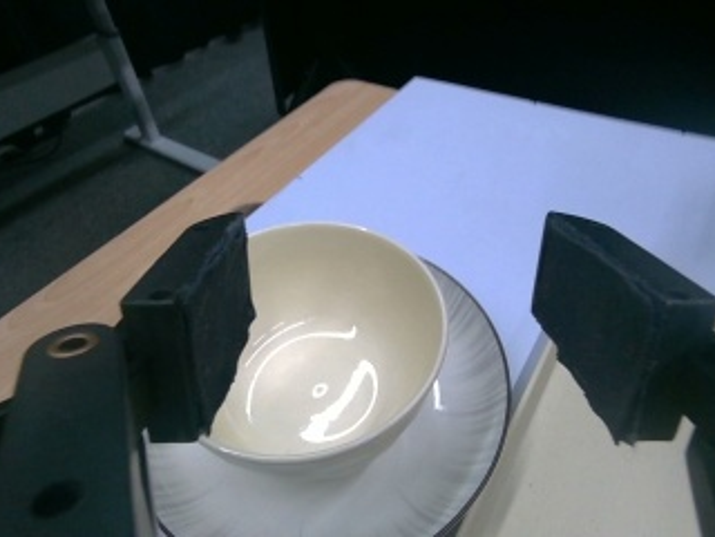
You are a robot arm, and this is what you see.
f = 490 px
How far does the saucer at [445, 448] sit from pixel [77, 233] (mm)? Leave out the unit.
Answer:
1490
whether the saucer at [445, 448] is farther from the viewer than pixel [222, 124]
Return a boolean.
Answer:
false
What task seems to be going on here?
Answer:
The gripper seems to be either picking up a bowl from a plate or placing it there.
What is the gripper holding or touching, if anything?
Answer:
Possibly the rim of a cream bowl
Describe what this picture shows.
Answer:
An open black gripper is over a table where an empty cream bowl sits on a white plate with a dark rim, beside a pale board or sheet.
